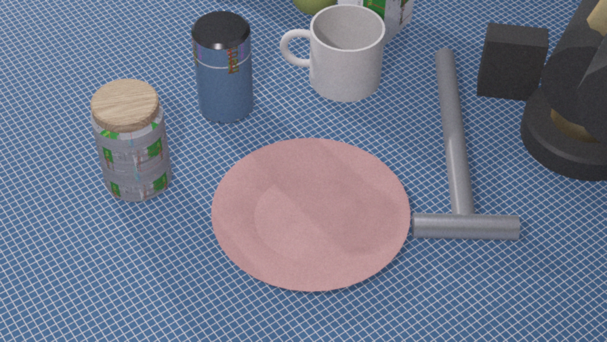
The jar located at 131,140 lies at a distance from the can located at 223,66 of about 0.150 meters.
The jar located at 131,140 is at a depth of 0.938 meters.
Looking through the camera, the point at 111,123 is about 0.926 meters away.
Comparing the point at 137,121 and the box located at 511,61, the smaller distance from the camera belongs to the point at 137,121.
